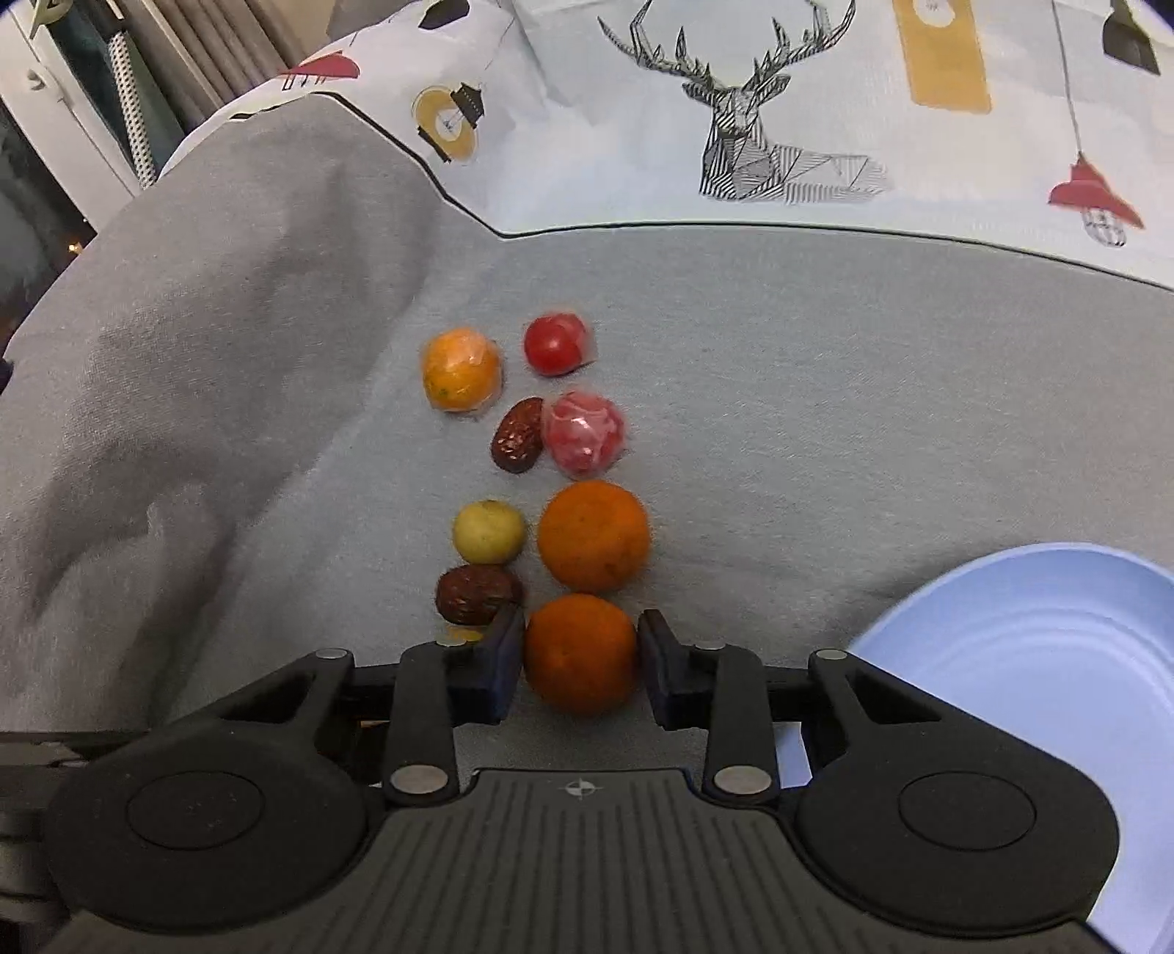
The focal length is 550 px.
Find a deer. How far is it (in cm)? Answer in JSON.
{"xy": [743, 166], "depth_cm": 29.9}
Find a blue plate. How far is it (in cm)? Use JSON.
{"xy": [992, 654], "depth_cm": 12.7}
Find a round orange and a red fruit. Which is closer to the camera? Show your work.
Round orange: pixel (580, 641), depth ≈ 13.0 cm
Red fruit: pixel (560, 343), depth ≈ 23.8 cm
Compare the depths: 13.0 < 23.8
Answer: round orange
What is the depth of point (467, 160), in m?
0.326
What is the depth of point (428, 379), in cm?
24.4
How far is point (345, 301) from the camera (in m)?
0.275
